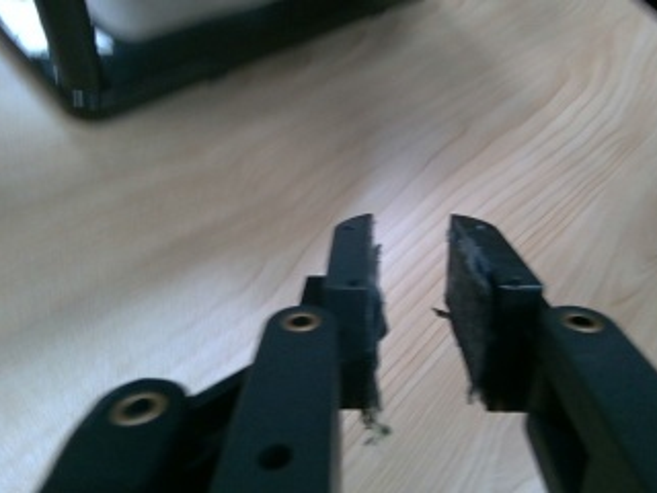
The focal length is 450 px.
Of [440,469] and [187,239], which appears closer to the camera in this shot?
[440,469]

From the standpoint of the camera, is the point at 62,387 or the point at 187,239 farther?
the point at 187,239

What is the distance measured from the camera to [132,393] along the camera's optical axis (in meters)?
0.064

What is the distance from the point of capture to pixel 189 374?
0.540ft

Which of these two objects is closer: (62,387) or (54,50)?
(62,387)

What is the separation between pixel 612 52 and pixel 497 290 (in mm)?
398

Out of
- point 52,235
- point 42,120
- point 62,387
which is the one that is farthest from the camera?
point 42,120

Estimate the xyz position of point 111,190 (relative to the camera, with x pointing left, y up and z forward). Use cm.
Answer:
(8.9, 2.3, 19.2)

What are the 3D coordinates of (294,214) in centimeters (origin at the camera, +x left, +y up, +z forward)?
(1.5, 1.5, 20.7)

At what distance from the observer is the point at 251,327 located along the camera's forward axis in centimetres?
17.8

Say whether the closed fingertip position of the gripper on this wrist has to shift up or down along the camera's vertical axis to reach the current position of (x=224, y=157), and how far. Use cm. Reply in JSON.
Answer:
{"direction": "up", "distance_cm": 4.4}

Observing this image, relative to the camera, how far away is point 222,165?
211mm

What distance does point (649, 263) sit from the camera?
25.0cm

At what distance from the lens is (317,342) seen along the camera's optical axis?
0.230 ft

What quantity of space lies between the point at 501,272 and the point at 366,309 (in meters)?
0.026

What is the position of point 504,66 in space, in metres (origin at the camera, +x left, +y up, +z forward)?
(-0.126, 0.129, 0.308)

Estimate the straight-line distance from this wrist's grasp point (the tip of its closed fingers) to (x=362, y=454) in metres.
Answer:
0.093

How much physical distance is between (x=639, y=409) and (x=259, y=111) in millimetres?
214

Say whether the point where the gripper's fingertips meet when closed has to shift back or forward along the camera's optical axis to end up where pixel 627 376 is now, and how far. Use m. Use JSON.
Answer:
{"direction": "back", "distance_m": 0.053}

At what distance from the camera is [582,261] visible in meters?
0.237

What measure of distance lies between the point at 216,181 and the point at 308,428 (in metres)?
0.167

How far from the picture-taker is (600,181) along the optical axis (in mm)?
274

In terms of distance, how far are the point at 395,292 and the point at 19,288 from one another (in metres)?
0.143

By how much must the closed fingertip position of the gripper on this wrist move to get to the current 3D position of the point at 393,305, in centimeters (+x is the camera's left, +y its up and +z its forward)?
(-0.9, -2.4, 8.7)

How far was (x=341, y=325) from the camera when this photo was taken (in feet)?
0.263

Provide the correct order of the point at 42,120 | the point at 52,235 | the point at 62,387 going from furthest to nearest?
the point at 42,120, the point at 52,235, the point at 62,387

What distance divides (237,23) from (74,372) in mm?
185
